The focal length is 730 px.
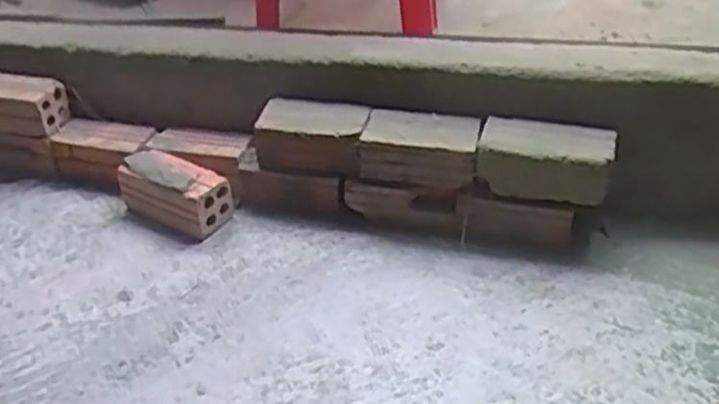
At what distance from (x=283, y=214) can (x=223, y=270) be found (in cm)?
14.4

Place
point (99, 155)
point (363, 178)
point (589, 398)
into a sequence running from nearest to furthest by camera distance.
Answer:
point (589, 398)
point (363, 178)
point (99, 155)

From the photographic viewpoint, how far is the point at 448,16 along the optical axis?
1.382 metres

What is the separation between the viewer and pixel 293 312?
1.006 meters

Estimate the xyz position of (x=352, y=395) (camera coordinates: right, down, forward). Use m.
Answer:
(-0.009, 0.233, 0.884)

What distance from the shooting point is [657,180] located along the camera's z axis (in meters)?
1.098

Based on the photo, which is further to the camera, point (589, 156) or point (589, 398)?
point (589, 156)

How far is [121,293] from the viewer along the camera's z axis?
1054mm

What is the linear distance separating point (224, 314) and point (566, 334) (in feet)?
1.507

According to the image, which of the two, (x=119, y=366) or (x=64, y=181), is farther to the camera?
(x=64, y=181)

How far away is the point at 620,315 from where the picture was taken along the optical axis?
0.973 metres

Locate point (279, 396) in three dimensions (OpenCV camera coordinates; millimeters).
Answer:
(-97, 234, 883)

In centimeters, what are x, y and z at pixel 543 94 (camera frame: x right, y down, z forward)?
(27.4, -15.9, 109.0)

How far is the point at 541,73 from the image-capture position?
108.7 centimetres

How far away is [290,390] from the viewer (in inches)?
35.02

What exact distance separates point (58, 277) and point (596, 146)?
80.4 cm

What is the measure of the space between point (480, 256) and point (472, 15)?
54.0cm

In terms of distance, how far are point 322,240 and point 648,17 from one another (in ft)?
2.395

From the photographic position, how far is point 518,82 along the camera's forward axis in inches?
43.63

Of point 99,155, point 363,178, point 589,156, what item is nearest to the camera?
point 589,156

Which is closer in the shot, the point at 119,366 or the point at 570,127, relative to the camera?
the point at 119,366

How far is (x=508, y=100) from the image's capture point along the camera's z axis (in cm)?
110.6

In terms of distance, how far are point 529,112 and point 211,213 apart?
51.0 centimetres
